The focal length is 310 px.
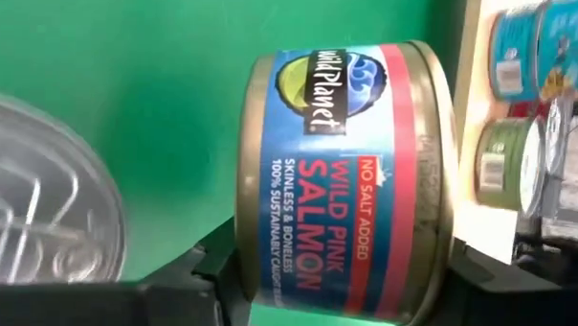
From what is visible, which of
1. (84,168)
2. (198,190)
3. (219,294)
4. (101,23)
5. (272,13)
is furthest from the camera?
(272,13)

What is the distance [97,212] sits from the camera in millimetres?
106

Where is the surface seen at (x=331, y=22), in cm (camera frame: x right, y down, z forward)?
(2.8, -9.3, 20.7)

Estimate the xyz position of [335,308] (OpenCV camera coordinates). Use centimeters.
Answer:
(1.2, 3.6, 7.8)

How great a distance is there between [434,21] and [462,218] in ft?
0.604

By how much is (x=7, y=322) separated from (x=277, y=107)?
0.057 meters

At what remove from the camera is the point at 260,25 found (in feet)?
0.564

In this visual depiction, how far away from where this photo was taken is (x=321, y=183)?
68 mm

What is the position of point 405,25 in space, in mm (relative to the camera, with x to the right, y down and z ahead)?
(98, -116, 264)

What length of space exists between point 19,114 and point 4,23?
3.8cm

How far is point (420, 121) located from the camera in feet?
0.224

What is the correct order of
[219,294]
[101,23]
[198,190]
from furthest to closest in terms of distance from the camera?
[198,190] → [101,23] → [219,294]

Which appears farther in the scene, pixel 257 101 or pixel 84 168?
pixel 84 168

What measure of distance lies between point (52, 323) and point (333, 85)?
0.065 m

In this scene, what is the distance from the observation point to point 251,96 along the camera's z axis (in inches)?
2.99

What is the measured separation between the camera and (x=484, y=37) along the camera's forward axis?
0.862ft

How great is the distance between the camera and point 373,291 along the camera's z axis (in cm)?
7.2

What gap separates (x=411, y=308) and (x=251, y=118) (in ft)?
0.194

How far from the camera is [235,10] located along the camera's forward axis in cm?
16.2

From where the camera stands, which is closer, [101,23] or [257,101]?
[257,101]

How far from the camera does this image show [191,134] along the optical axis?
152 millimetres

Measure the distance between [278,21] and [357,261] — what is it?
0.500ft

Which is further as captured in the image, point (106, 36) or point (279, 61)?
point (106, 36)
